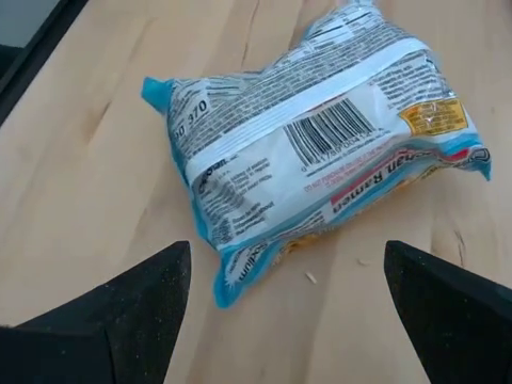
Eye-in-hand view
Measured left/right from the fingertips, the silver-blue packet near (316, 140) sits 1.1 cm to the right.
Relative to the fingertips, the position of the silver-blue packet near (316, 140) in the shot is higher.
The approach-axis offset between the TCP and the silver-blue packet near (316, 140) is 3.7 cm.
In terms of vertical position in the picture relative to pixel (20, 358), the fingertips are further up.
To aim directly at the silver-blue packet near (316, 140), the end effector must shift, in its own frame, up.
